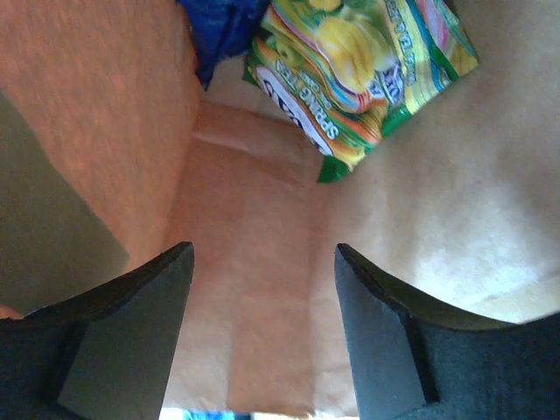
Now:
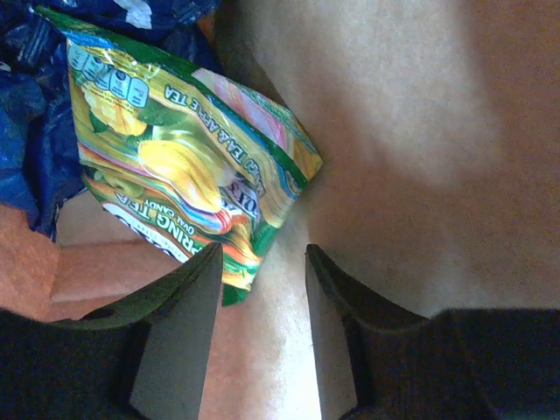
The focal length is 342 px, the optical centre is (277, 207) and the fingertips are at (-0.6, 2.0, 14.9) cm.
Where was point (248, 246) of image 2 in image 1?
[378, 125]
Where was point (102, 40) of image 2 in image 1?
out of view
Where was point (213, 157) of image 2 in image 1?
[382, 43]
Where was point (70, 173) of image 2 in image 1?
[242, 35]
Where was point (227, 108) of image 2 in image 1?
[414, 4]
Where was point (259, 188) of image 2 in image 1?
[411, 78]
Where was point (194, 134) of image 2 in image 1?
[373, 21]
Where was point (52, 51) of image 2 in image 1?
out of view
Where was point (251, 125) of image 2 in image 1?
[425, 24]
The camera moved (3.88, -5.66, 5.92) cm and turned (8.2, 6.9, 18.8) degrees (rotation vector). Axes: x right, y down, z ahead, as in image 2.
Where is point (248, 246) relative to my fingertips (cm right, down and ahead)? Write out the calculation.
Same point in image 1: (378, 125)
Lens distortion: small
Corrected for the turn = (378, 125) rotated by (-8.2, -6.9, -18.8) degrees = (311, 156)
Parallax in y = 156 - 246 = -90 px
Pixels from centre = 156 - 207 = -51 px
Depth = (focal length * move down - pixels from centre * move ahead) / parallax = (342 * (-5.66) - (-51) * 5.92) / (-90) = (-1935.72 - (-301.92)) / (-90) = -1633.8 / (-90) = 18.2 cm
Right of the camera = (x - centre x) * depth / focal length = (248 - 277) * 18.2 / 342 = -1.5 cm
Down from the camera = (y - centre y) * depth / focal length = (246 - 207) * 18.2 / 342 = 2.1 cm
From the fingertips = (right, down, depth) - fingertips = (-1.5, 2.1, 18.2) - (-0.6, 2.0, 14.9) = (-0.9, 0.1, 3.3) cm
Would the fingertips close on that exact spot? no
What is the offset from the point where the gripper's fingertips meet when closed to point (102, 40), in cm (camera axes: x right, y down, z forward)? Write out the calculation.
Same point in image 1: out of view, so can't triangulate
Depth by eye ≈ 15.3 cm
Right of the camera = (x - centre x) * depth / focal length = (102 - 277) * 15.3 / 342 = -7.8 cm
Down from the camera = (y - centre y) * depth / focal length = (40 - 207) * 15.3 / 342 = -7.5 cm
From the fingertips = (right, down, depth) - fingertips = (-7.8, -7.5, 15.3) - (-0.6, 2.0, 14.9) = (-7.2, -9.5, 0.4) cm
Would the fingertips close on that exact spot? no
